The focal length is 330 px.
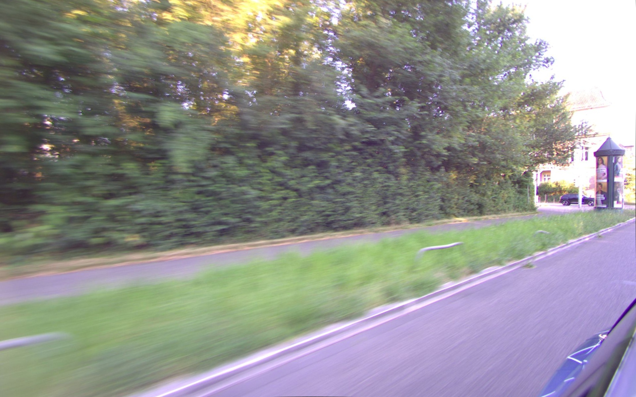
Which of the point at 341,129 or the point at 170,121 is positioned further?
the point at 341,129

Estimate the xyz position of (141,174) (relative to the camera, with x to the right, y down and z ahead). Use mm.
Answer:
(-3999, -459, 7648)

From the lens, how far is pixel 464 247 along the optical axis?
21.8 ft

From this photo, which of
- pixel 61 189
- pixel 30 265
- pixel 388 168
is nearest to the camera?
pixel 30 265

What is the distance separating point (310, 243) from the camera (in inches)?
348

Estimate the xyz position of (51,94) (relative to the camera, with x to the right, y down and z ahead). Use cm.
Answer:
(-545, -202, 685)

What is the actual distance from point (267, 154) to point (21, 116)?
5321 mm

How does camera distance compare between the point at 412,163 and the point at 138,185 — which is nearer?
the point at 138,185

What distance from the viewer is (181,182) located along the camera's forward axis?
306 inches

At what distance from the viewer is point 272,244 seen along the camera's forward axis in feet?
28.4

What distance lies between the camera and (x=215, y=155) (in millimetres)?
8338

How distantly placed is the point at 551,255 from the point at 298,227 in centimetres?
661

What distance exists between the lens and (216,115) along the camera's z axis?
7875mm

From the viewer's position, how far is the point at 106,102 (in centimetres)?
711

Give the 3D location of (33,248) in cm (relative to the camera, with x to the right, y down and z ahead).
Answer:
(-591, 110, 695)

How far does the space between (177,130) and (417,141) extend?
9.68 metres

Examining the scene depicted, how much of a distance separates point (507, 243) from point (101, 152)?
9098 mm

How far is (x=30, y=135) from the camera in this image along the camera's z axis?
6.65 metres

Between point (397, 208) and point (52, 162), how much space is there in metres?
10.4

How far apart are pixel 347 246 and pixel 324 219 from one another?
2.47m

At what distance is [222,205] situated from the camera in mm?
8438

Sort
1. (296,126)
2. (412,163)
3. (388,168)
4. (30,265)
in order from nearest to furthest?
(30,265)
(296,126)
(388,168)
(412,163)

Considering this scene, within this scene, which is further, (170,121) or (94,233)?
(94,233)
